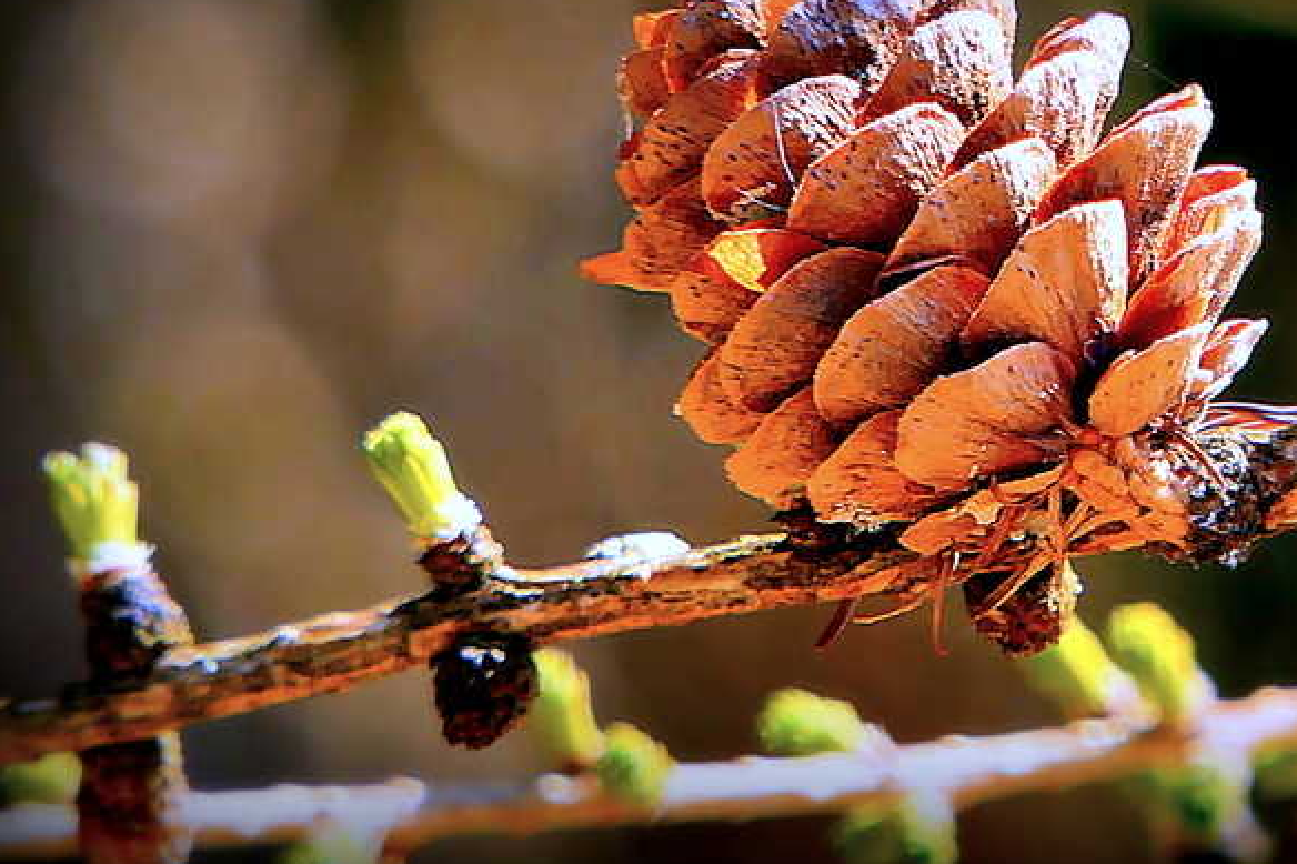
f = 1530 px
How far away does the larch cone at x=929, y=249 sit from the point where this was shot in inches? No need to be exact. Answer in JSON.
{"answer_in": 2}
What is the depth separation between point x=751, y=576 and the green bud at x=900, y=836, the farther of the two in inches? No need to be exact. Answer in JSON.
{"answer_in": 1}
Report the depth value at the tree branch at x=789, y=778. Give it in inches. No need to be exact. Answer in JSON.
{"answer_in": 3}
Looking at this photo, what's the depth of point x=865, y=372 in inches? No need to be exact. Answer in JSON.
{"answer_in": 2}
